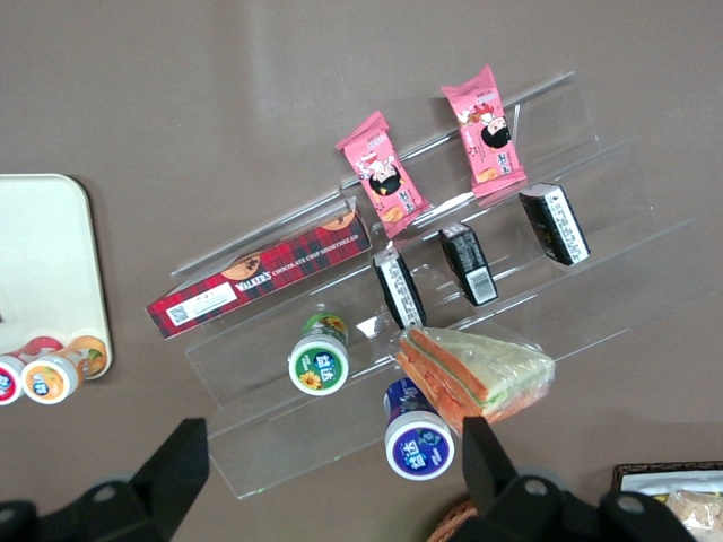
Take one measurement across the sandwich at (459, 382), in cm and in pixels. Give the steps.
Physical size ≈ 12.2 cm
Endpoints: (402, 370), (538, 399)
Size in pixels = √((538 - 402)² + (399 - 370)²) = 139 px
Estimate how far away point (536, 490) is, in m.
0.093
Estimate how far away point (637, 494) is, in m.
0.091
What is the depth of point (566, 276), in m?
0.552
